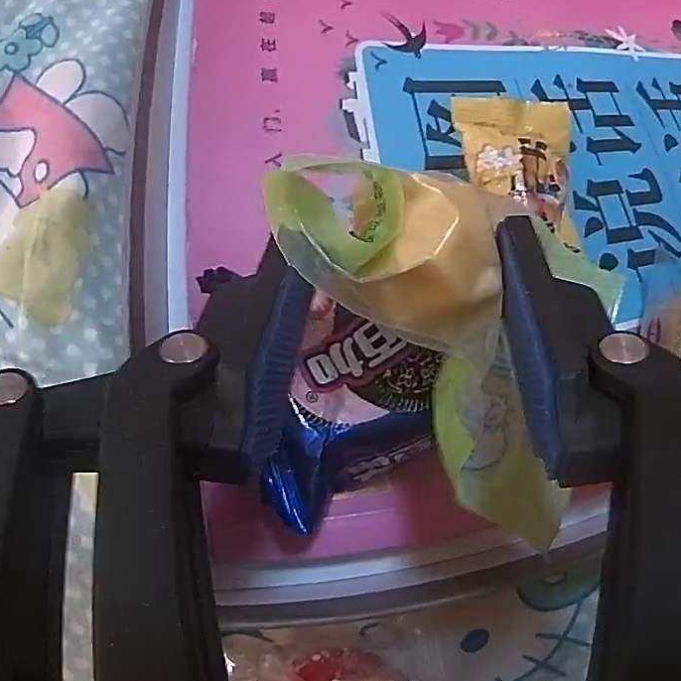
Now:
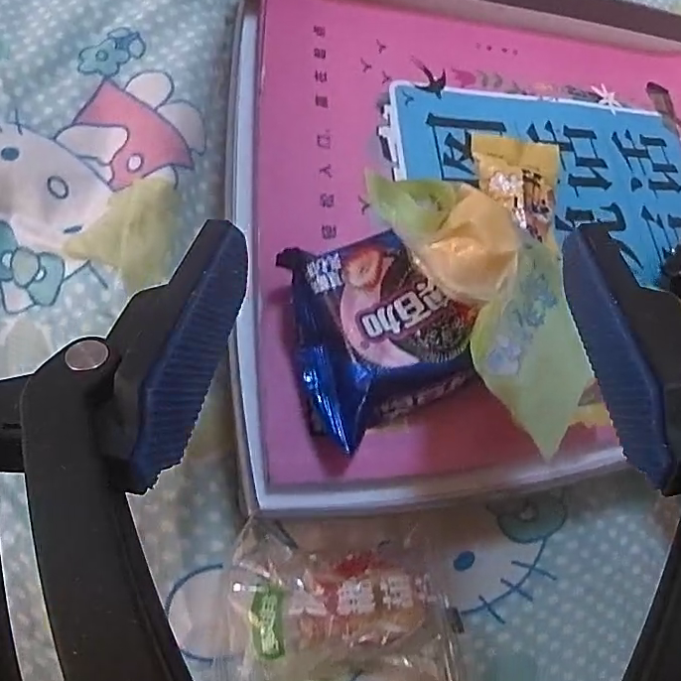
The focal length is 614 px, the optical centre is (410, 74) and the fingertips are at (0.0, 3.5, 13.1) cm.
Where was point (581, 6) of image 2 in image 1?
out of view
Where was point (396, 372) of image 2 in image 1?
[357, 429]
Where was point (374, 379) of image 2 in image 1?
[328, 441]
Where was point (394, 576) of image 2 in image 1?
out of view
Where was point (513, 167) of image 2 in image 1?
[508, 137]
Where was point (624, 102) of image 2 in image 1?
[648, 45]
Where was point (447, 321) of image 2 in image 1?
[427, 354]
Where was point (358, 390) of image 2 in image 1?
[309, 455]
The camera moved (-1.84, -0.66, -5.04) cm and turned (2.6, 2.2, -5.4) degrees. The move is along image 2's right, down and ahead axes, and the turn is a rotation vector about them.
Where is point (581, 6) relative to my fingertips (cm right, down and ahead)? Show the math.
Match in image 1: out of view, so can't triangulate
Depth by eye ≈ 32.9 cm
Right of the camera ≈ 9.4 cm
Down from the camera ≈ -3.8 cm
From the fingertips = (right, down, depth) - fingertips = (9.4, -3.8, 32.9) - (0.0, 3.5, 13.1) = (9.4, -7.3, 19.8) cm
Would closing now pinch that exact spot? no
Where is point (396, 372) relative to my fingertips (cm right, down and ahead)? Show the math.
Match in image 1: (357, 429)
Lens distortion: too large to triangulate
Depth by eye ≈ 15.9 cm
Right of the camera ≈ -0.4 cm
Down from the camera ≈ 8.4 cm
From the fingertips = (right, down, depth) - fingertips = (-0.4, 8.4, 15.9) - (0.0, 3.5, 13.1) = (-0.4, 4.9, 2.8) cm
Would closing now pinch that exact spot? no
